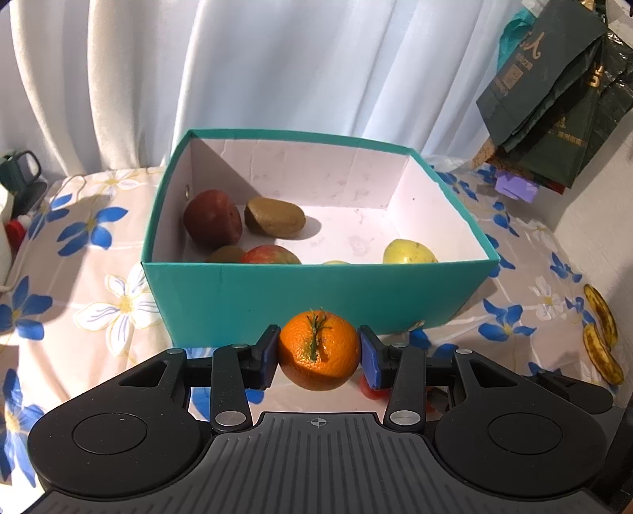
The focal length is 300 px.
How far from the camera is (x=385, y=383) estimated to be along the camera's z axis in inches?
3.78

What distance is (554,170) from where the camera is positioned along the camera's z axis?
34.7cm

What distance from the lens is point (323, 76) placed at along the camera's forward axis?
0.41 metres

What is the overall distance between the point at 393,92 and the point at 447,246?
0.33 meters

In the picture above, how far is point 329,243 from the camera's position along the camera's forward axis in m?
0.36

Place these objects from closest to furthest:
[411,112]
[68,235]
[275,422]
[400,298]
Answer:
[275,422], [400,298], [68,235], [411,112]

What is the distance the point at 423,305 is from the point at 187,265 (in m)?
0.20

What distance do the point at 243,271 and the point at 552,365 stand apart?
15.86 inches

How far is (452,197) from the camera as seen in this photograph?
11.54 inches

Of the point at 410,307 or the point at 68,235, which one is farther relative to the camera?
the point at 68,235

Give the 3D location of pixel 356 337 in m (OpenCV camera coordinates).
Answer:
(0.017, 0.034, 0.126)

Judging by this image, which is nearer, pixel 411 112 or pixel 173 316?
pixel 173 316

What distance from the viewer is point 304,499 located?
39 millimetres

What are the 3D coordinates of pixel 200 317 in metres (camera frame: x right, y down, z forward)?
(-0.083, 0.040, 0.198)

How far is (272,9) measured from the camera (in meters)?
0.29

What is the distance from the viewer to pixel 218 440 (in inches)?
2.09

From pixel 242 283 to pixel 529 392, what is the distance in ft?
0.52

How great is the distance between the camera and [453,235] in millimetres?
294

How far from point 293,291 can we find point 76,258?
273mm

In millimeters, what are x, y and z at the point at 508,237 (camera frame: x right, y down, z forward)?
(358, -44, 469)

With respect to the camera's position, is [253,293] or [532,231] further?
[532,231]

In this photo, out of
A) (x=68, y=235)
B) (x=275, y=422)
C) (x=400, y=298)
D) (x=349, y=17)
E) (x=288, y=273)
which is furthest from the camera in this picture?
(x=349, y=17)

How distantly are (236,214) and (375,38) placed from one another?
14.41 inches
